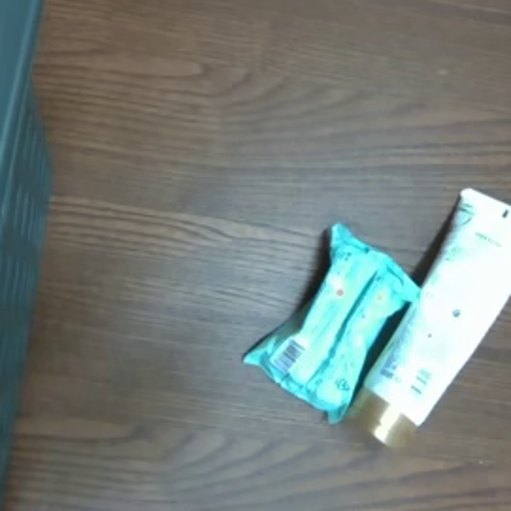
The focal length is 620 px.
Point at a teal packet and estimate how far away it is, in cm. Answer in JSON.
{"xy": [310, 355], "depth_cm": 44.3}
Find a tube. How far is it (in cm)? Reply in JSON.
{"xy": [498, 238], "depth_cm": 46.2}
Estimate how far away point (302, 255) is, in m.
0.480
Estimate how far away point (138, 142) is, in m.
0.479
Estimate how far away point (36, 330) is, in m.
0.454
